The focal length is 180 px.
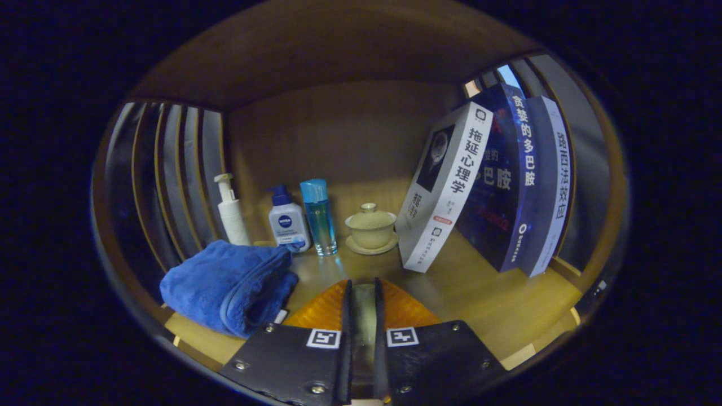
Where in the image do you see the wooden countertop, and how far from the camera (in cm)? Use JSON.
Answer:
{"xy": [485, 304], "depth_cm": 14.0}

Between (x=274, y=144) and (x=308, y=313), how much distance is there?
0.346 metres

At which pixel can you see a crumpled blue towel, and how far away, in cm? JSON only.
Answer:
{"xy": [228, 285], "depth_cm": 12.8}

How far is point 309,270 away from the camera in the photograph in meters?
0.256

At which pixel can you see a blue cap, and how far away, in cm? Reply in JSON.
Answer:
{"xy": [281, 199], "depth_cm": 27.9}

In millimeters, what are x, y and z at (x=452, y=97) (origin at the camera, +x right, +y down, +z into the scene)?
(186, -279, 291)

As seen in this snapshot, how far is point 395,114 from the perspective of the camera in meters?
0.305

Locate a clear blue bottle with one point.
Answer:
(318, 217)

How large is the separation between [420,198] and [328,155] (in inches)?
7.49

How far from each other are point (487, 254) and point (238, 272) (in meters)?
0.315

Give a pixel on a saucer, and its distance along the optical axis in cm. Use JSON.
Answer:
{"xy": [371, 251], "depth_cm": 27.2}

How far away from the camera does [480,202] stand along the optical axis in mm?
232

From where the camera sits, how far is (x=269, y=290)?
159mm

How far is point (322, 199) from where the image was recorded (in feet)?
0.868

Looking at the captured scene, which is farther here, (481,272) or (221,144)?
(221,144)

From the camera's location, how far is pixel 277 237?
0.969 ft

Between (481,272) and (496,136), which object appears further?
(481,272)

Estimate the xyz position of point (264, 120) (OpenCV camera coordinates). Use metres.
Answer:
(-0.207, -0.209, 0.293)

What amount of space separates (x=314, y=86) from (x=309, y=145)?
0.148 m

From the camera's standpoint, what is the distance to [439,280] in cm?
20.1

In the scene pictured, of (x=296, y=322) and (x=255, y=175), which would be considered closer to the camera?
(x=296, y=322)

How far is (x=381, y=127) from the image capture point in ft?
1.023

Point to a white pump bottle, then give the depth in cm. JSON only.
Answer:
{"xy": [231, 211], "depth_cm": 25.4}
